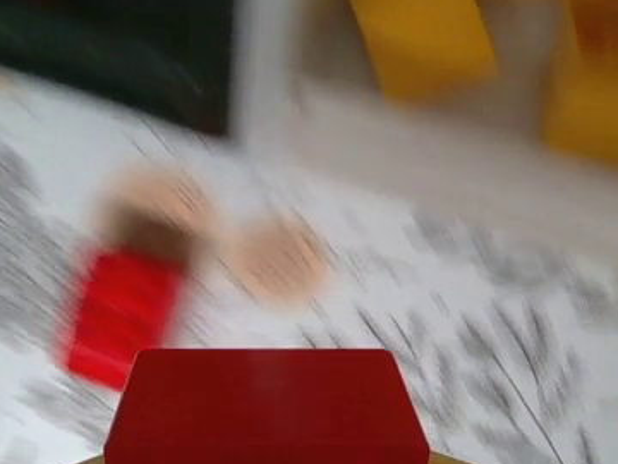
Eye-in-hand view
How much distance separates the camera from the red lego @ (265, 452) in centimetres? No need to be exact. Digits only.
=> 6
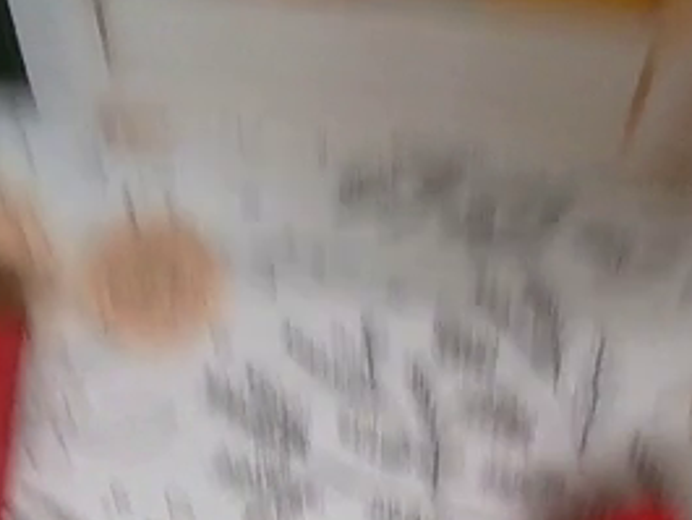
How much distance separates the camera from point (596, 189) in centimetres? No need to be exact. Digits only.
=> 21
